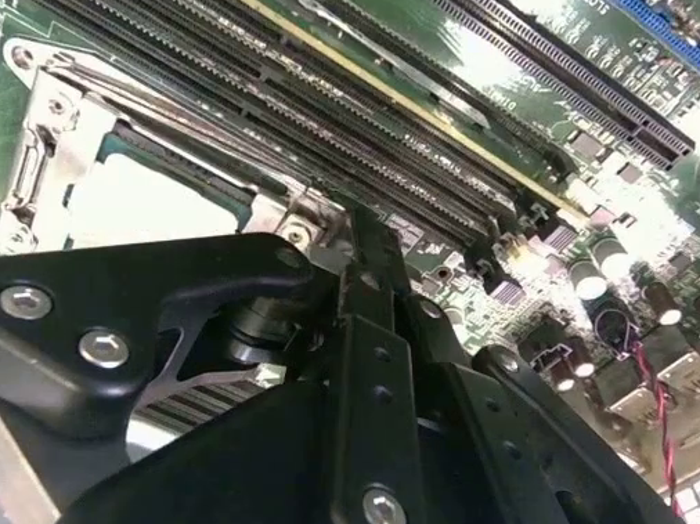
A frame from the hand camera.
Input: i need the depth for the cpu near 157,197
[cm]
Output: 14.7 centimeters
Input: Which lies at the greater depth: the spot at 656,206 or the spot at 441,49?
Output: The spot at 656,206
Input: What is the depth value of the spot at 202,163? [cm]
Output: 14.6 centimeters
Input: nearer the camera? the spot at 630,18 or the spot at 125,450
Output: The spot at 125,450
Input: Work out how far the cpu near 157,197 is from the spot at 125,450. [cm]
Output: 9.2 centimeters
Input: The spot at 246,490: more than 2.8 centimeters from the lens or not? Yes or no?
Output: Yes
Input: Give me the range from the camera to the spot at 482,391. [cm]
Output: 9.4 centimeters
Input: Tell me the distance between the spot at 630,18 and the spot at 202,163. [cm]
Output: 10.8 centimeters
